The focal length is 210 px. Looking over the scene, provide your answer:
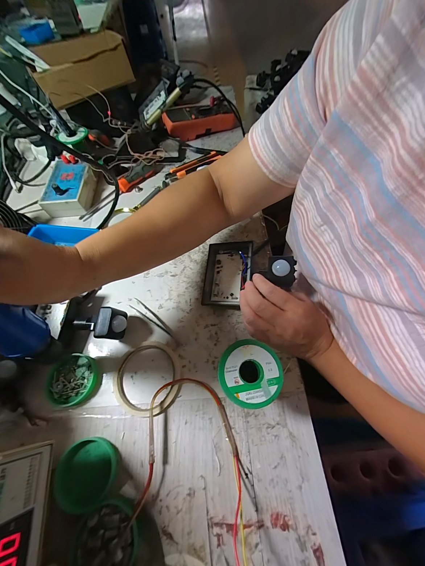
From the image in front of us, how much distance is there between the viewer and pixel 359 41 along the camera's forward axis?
0.506 ft

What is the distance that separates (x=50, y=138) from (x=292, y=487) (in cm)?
46.3

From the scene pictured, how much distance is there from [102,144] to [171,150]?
0.183 meters

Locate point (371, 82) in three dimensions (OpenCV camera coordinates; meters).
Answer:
(0.116, -0.146, 0.153)

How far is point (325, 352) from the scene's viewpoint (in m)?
0.274

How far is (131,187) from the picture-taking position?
0.473 meters

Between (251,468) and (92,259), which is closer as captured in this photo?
(92,259)

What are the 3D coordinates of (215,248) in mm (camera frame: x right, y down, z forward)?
(6, -60, 364)

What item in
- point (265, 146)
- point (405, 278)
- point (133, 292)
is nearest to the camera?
point (405, 278)

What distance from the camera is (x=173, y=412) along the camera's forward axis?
0.895 ft

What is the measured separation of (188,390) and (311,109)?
0.337 m

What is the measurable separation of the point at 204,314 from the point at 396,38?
31.6 cm

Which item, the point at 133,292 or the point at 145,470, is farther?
the point at 133,292

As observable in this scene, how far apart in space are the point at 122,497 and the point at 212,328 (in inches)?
8.41

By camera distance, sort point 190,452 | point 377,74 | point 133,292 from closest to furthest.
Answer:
point 377,74, point 190,452, point 133,292

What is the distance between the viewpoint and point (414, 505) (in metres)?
0.343

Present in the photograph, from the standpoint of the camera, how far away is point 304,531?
0.218m

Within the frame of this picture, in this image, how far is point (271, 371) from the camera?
226mm

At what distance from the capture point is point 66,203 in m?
0.418

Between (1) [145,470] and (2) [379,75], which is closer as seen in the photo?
(2) [379,75]

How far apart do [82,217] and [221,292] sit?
1.097 feet

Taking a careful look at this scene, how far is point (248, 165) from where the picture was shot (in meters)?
0.254

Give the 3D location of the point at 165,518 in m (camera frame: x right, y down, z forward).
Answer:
(-0.050, 0.254, 0.226)
